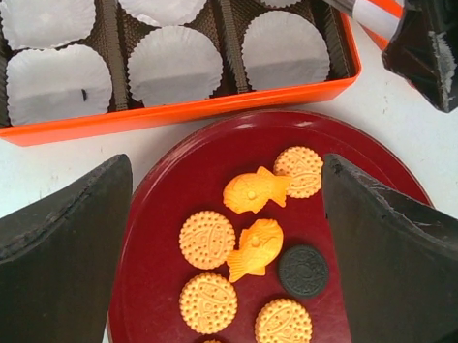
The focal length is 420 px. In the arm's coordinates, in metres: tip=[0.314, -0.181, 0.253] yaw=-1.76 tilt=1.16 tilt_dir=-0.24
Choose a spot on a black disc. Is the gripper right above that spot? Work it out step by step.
Black disc: at (304, 267)
Where the gripper would land: (197, 205)
Error right in the picture: about 0.094 m
Error up in the picture: about -0.052 m
Picture right, in the arm's axes = (cos(yaw), sin(yaw)) = (cos(-1.76), sin(-1.76)) = (-0.188, -0.982)
Picture up, in the arm's axes = (-sin(yaw), cos(yaw)) = (0.982, -0.188)
Move = error right * picture right + error up * picture up = 0.094 * (-0.188, -0.982) + (-0.052) * (0.982, -0.188) = (-0.069, -0.083) m
Goal = tip + move = (0.314, -0.181) + (-0.069, -0.083) = (0.245, -0.264) m
Distance to move = sqrt((-0.069)^2 + (-0.083)^2) = 0.108 m
Lined up (within 0.02 m)? 0.108 >= 0.02, so no
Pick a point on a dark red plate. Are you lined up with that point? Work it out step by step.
Dark red plate: at (235, 146)
Where the gripper would land: (197, 205)
Error right in the picture: about 0.035 m
Error up in the picture: about 0.056 m
Picture right, in the arm's axes = (cos(yaw), sin(yaw)) = (cos(-1.76), sin(-1.76)) = (-0.188, -0.982)
Picture up, in the arm's axes = (-sin(yaw), cos(yaw)) = (0.982, -0.188)
Move = error right * picture right + error up * picture up = 0.035 * (-0.188, -0.982) + 0.056 * (0.982, -0.188) = (0.048, -0.045) m
Goal = tip + move = (0.314, -0.181) + (0.048, -0.045) = (0.362, -0.226) m
Distance to move = sqrt(0.048^2 + (-0.045)^2) = 0.066 m
Lined up (within 0.02 m)? 0.066 >= 0.02, so no
